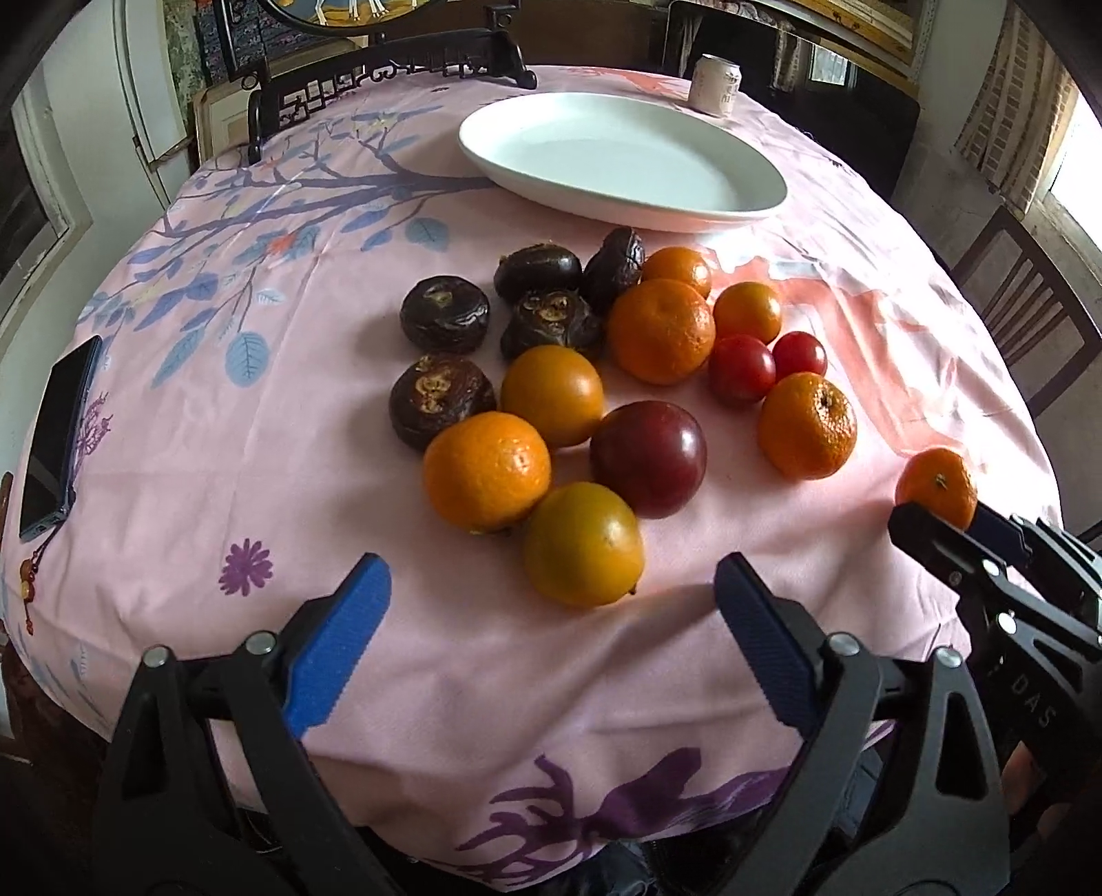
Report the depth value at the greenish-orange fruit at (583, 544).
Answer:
About 0.111 metres
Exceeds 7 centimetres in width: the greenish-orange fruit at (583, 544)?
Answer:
Nope
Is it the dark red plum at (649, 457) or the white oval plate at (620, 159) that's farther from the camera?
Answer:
The white oval plate
